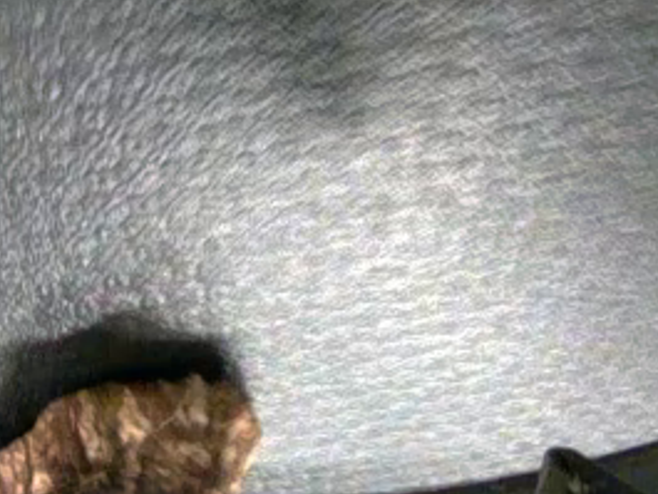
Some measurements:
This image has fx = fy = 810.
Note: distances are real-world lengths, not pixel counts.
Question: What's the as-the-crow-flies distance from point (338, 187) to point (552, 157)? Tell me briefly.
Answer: The distance of point (338, 187) from point (552, 157) is about 3.0 cm.

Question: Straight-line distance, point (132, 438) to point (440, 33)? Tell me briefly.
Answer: The Euclidean distance from point (132, 438) to point (440, 33) measures 7.2 cm.

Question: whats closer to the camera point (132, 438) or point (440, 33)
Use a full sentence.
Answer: Looking at point (132, 438) and point (440, 33), the camera sits closer to point (440, 33).

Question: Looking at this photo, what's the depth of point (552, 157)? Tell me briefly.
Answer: The camera depth at point (552, 157) is 11.3 cm.

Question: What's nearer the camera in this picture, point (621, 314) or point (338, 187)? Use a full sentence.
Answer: The nearer to the camera, of point (621, 314) and point (338, 187), is point (338, 187).

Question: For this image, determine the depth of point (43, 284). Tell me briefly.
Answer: The range from the camera to point (43, 284) is 10.6 cm.

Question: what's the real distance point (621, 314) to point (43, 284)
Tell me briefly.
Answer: Straight-line distance, point (621, 314) to point (43, 284): 9.6 cm.

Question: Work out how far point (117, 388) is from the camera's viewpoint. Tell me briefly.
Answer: The image puts point (117, 388) at a depth of 12.1 cm.

